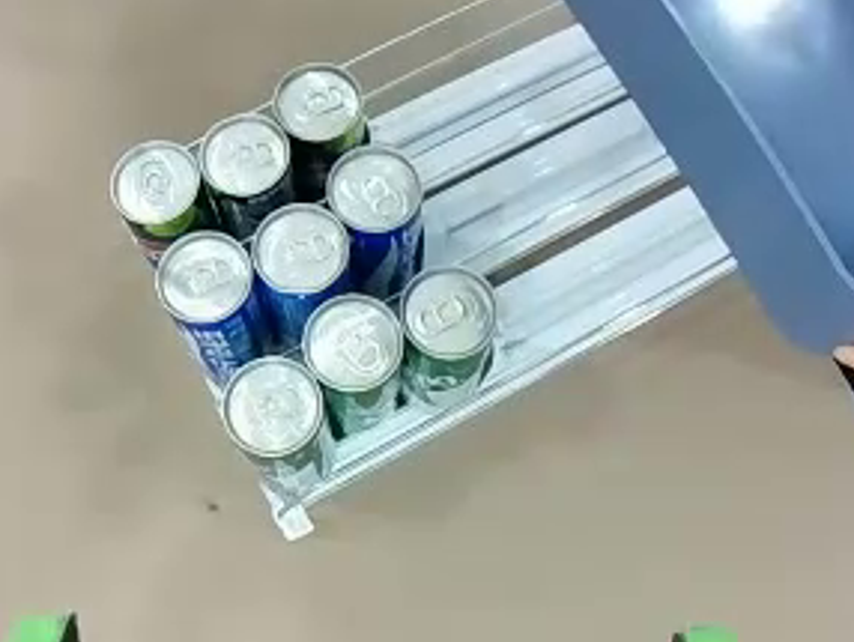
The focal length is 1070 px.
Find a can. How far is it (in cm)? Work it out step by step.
Location: (350, 338)
Edges: (318, 377), (401, 344)
Span in pixels = √((401 - 318)² + (377 - 344)²) = 89 px
True span ≈ 4.6 cm
Depth = focal length · true span / span in pixels = 1070 · 4.6 / 89 = 55.3 cm
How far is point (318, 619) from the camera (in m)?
0.65
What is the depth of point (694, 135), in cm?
42.8
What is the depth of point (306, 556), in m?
0.66
